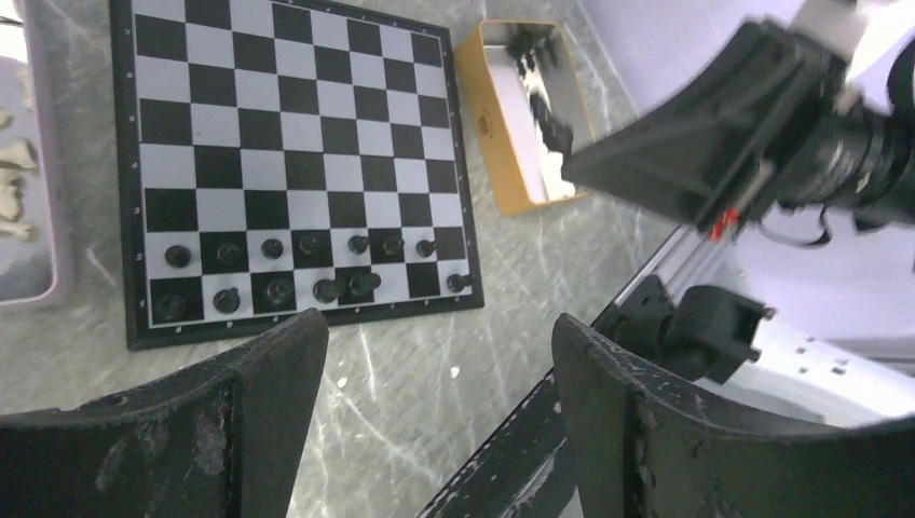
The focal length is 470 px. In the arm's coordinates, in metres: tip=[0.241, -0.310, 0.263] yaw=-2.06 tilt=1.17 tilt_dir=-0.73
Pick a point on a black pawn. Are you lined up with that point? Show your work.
Black pawn: pixel (176, 254)
Going straight down, the gripper lands at: (289, 342)
Gap right in the image ≈ -0.083 m
Gap up in the image ≈ 0.056 m
Image right, in the arm's axes = (cos(yaw), sin(yaw)) = (cos(-2.06), sin(-2.06)) = (-0.470, -0.883)
Image up, in the arm's axes = (-sin(yaw), cos(yaw)) = (0.883, -0.470)
Move = gap right × image right + gap up × image up = -0.083 × (-0.470, -0.883) + 0.056 × (0.883, -0.470) = (0.088, 0.047) m
Goal = tip + move = (0.241, -0.310) + (0.088, 0.047) = (0.329, -0.263) m
Distance to move = √(0.088² + 0.047²) = 0.100 m
Lined up (within 0.02 m)? 0.100 ≥ 0.02, so no
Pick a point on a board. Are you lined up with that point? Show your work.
Board: pixel (294, 167)
Going straight down, the gripper lands at: (289, 342)
Gap right in the image ≈ -0.011 m
Gap up in the image ≈ 0.136 m
Image right, in the arm's axes = (cos(yaw), sin(yaw)) = (cos(-2.06), sin(-2.06)) = (-0.470, -0.883)
Image up, in the arm's axes = (-sin(yaw), cos(yaw)) = (0.883, -0.470)
Move = gap right × image right + gap up × image up = -0.011 × (-0.470, -0.883) + 0.136 × (0.883, -0.470) = (0.125, -0.054) m
Goal = tip + move = (0.241, -0.310) + (0.125, -0.054) = (0.366, -0.364) m
Distance to move = √(0.125² + (-0.054)²) = 0.136 m
Lined up (within 0.02 m)? 0.136 ≥ 0.02, so no
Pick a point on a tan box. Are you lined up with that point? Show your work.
Tan box: pixel (519, 167)
Going straight down, the gripper lands at: (289, 342)
Gap right in the image ≈ 0.188 m
Gap up in the image ≈ 0.169 m
Image right, in the arm's axes = (cos(yaw), sin(yaw)) = (cos(-2.06), sin(-2.06)) = (-0.470, -0.883)
Image up, in the arm's axes = (-sin(yaw), cos(yaw)) = (0.883, -0.470)
Move = gap right × image right + gap up × image up = 0.188 × (-0.470, -0.883) + 0.169 × (0.883, -0.470) = (0.061, -0.245) m
Goal = tip + move = (0.241, -0.310) + (0.061, -0.245) = (0.302, -0.555) m
Distance to move = √(0.061² + (-0.245)²) = 0.252 m
Lined up (within 0.02 m)? 0.252 ≥ 0.02, so no
